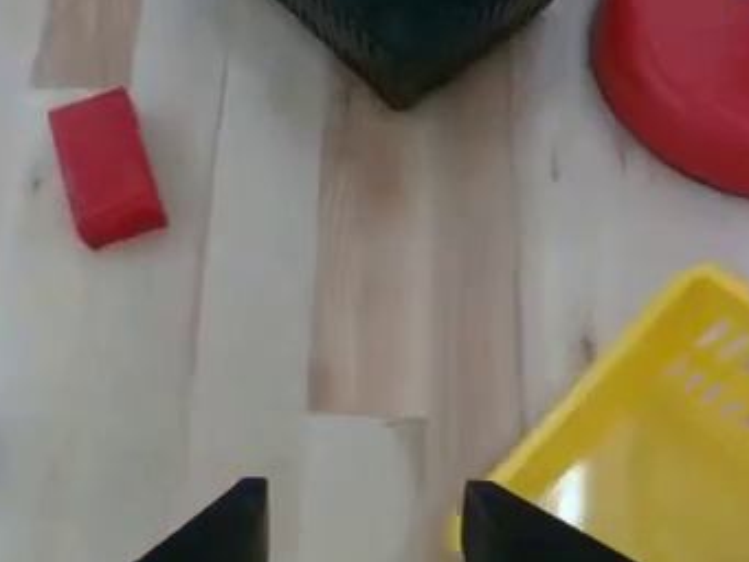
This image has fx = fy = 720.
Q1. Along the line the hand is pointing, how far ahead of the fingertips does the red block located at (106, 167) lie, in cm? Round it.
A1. 20 cm

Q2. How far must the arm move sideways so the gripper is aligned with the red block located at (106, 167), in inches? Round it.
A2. 3 in to the left

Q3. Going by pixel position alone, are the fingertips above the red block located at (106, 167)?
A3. no

